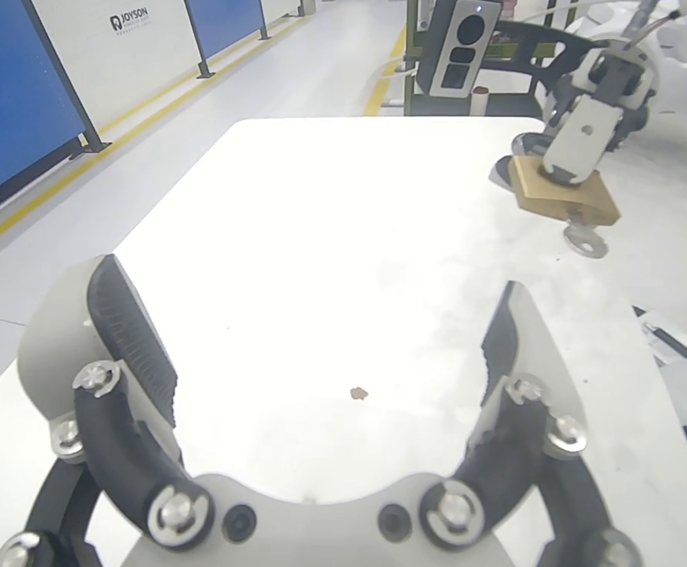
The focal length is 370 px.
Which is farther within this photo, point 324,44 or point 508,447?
point 324,44

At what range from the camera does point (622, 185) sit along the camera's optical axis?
152.1 centimetres

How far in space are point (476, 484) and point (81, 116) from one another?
2781 mm

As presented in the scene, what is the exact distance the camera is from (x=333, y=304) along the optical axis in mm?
377

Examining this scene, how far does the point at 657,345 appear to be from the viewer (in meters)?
0.914

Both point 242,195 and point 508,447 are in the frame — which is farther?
point 242,195

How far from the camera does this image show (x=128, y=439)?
67 mm

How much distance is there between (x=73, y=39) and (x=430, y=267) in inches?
105.70

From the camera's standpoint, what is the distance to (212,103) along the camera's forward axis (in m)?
2.685

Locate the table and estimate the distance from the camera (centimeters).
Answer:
(328, 201), 51.0 centimeters

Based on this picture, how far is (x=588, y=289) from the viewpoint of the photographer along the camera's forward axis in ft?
1.202

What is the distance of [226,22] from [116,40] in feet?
4.830

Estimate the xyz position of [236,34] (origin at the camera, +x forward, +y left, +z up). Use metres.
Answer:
(3.527, 1.094, 2.550)

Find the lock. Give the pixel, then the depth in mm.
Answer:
[561,194], 160 mm

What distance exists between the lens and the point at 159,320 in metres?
0.375

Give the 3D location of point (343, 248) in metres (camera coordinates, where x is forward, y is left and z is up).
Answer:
(0.435, 0.000, 0.041)

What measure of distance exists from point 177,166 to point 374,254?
195.3 centimetres

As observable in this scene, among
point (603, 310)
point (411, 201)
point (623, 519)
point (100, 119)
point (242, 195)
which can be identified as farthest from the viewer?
point (100, 119)

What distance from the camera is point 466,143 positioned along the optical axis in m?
0.596
